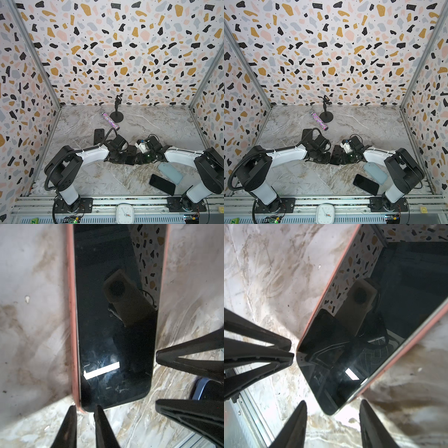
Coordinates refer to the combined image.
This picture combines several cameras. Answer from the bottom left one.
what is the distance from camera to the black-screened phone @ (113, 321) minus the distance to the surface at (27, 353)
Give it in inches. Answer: about 0.9 inches
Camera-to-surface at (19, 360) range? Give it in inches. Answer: about 3.0 inches
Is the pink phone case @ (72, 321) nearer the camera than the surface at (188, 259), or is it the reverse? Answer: the pink phone case @ (72, 321)
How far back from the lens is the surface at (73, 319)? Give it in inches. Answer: about 3.4 inches
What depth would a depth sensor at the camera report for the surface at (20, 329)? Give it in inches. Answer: about 2.9 inches
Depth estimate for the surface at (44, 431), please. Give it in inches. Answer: about 3.8 inches
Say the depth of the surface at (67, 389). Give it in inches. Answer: about 4.0 inches
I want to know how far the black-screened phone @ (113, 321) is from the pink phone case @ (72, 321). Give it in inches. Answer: about 1.3 inches
